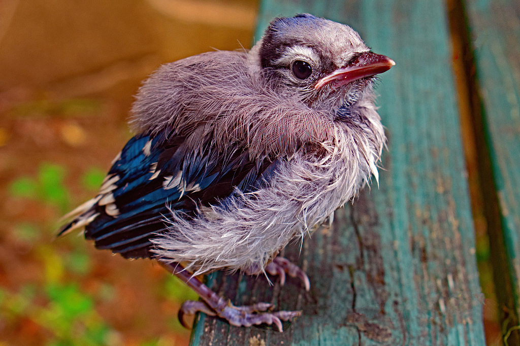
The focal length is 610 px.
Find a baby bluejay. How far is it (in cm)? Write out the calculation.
Location: (241, 157)
Endpoints: (125, 255), (366, 47)
Span in the image = √((366 − 125)² + (255 − 47)²) = 318 px
True span ≈ 9.2 cm
Depth = focal length × true span / span in the image = 610 × 9.2 / 318 = 17.6 cm
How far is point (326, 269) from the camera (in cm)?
19.3
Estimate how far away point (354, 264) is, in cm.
19.3
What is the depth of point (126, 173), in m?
0.188
